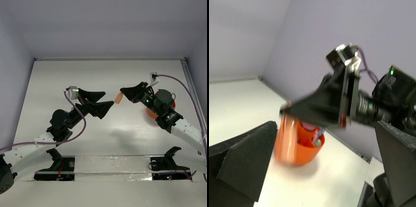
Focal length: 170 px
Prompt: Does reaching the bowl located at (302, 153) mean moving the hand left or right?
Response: left

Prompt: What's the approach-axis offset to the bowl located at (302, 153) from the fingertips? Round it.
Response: 0.12 meters

